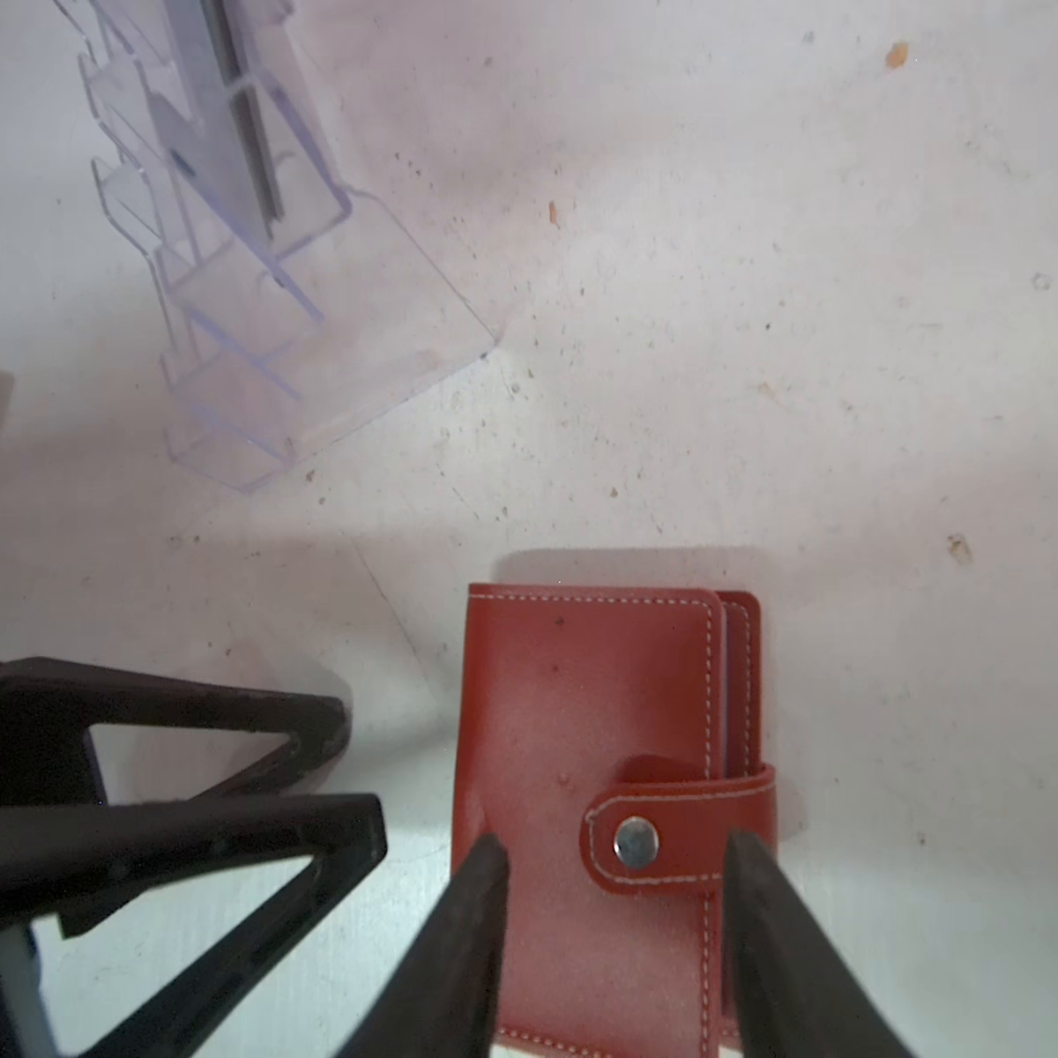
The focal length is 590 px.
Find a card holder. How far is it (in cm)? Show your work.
Position in the image: (592, 733)
Opposite edges: (452, 819), (775, 825)
Size in pixels = √((775 − 452)² + (825 − 819)²) = 323 px
Physical size ≈ 8.0 cm
Depth = focal length × physical size / size in pixels = 590 × 8.0 / 323 = 14.6 cm
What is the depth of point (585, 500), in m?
0.17
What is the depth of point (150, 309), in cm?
22.0
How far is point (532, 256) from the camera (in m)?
0.19
